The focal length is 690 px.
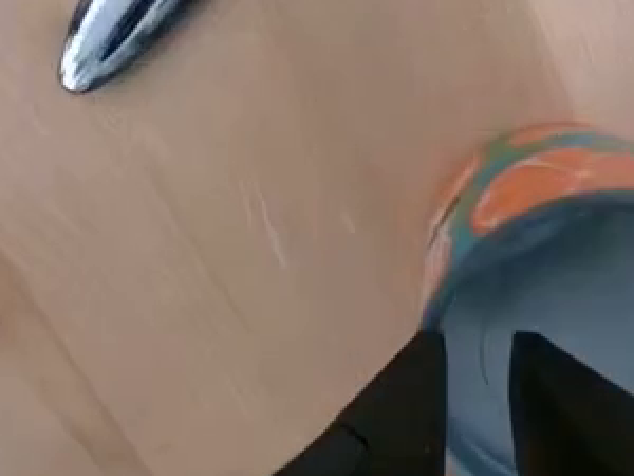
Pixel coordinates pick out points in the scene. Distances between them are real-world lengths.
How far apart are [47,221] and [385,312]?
0.087m

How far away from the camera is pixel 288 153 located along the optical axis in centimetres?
16.4

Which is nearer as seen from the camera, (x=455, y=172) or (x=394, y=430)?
(x=394, y=430)

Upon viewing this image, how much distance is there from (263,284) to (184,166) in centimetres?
3.4

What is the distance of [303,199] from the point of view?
0.167 meters

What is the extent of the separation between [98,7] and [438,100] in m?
0.075

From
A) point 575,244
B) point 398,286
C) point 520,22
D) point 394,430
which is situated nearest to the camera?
point 394,430

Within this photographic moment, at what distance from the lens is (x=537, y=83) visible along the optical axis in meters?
0.147

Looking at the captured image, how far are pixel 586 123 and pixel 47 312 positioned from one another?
0.144 metres

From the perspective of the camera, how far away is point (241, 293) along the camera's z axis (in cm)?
17.8

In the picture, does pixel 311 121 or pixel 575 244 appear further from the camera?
pixel 311 121

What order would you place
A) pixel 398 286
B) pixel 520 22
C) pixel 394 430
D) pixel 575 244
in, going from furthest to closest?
1. pixel 398 286
2. pixel 520 22
3. pixel 575 244
4. pixel 394 430

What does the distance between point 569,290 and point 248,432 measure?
0.363 ft

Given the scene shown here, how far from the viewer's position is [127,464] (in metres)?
0.203

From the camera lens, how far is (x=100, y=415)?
0.652 ft

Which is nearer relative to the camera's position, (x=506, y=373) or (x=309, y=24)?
(x=506, y=373)

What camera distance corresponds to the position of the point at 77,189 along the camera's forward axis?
177mm

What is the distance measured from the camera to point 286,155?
0.538ft

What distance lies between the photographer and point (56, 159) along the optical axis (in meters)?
0.175

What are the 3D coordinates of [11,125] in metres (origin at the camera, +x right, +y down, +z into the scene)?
(-0.071, -0.027, 0.174)

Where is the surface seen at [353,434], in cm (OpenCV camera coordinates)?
(0.4, 1.9, 6.7)

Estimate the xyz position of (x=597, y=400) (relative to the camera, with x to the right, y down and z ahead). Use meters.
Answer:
(0.031, 0.018, 0.071)

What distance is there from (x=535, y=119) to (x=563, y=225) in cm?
5.1
